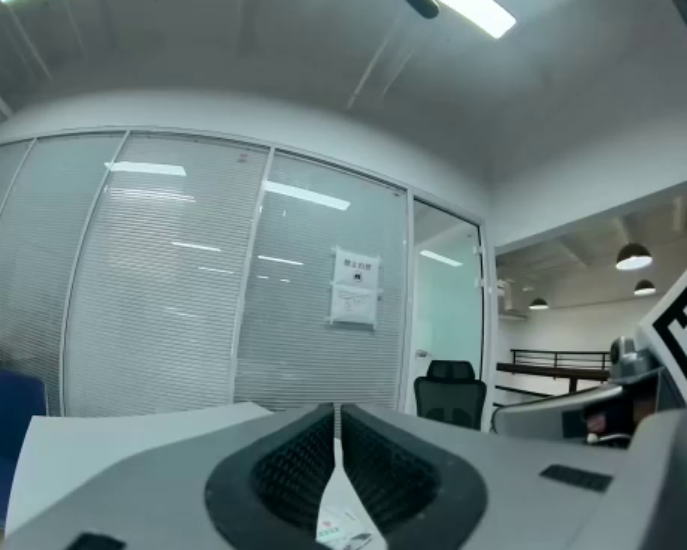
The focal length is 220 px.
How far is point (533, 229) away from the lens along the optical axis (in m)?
1.73

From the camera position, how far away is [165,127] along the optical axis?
1.25 m

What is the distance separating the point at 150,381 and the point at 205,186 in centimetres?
125.4

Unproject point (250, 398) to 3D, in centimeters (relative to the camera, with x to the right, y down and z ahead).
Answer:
(-53.6, 70.6, 112.5)

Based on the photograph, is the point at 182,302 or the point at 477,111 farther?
the point at 477,111

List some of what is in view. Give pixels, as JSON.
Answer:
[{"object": "pack", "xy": [344, 534]}]

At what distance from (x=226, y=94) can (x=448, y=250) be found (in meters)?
2.38

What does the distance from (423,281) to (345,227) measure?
0.77 m

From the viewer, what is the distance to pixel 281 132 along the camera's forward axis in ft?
5.17

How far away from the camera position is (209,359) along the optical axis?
3.605ft

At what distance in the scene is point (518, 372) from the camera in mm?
1702

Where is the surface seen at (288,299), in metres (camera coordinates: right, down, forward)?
(-0.331, 0.149, 1.334)

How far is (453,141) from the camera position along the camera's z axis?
227.2cm

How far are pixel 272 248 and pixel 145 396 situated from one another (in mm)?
1178

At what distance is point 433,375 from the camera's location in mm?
1552

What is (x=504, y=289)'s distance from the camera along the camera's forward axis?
9.453ft

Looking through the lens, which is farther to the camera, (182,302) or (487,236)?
(487,236)

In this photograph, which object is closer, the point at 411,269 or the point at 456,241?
the point at 411,269
